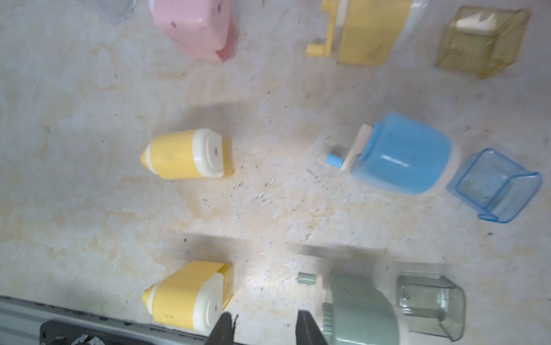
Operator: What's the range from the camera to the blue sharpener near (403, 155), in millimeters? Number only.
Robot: 196
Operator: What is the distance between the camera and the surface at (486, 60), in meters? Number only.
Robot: 0.242
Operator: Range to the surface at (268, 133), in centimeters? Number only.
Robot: 29.4
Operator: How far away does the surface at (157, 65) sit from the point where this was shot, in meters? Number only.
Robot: 0.322
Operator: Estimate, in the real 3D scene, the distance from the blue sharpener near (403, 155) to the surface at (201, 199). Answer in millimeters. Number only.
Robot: 242
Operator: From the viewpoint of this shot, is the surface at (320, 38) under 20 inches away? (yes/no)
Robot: yes
